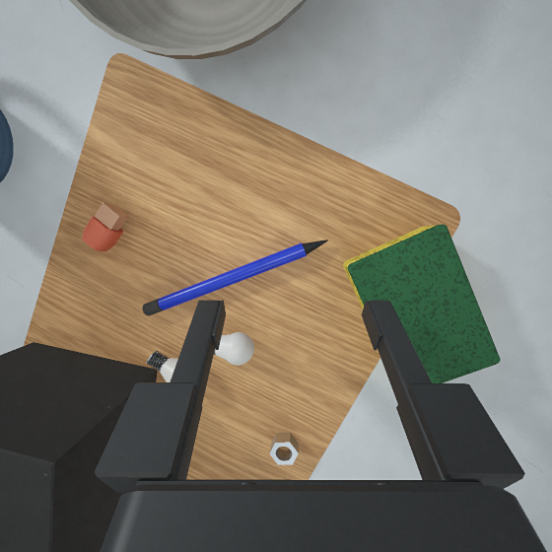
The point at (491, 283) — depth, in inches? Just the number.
6.8
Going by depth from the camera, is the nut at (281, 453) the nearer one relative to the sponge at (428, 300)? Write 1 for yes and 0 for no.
0
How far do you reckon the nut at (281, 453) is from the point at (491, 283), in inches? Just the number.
7.8
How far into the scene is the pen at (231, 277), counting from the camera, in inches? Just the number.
7.1
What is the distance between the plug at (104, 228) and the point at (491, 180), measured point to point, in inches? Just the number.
10.1
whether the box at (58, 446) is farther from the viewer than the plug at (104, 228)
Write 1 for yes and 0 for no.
0
